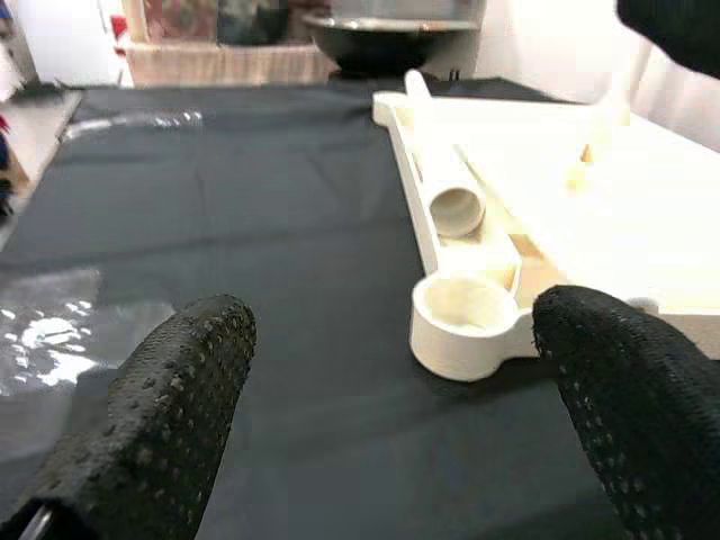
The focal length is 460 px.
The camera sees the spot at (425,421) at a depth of 22 cm.
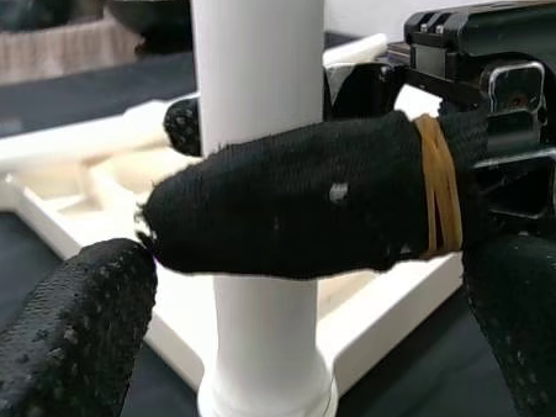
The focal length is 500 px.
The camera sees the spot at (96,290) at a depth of 8 cm.
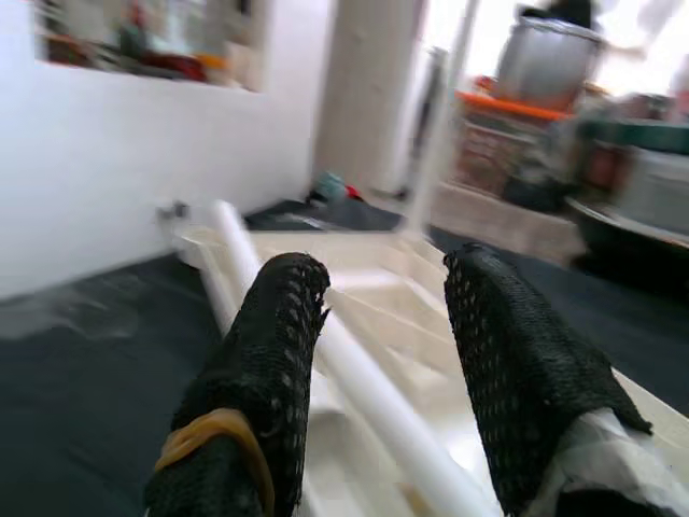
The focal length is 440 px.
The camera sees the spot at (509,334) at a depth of 7 cm.
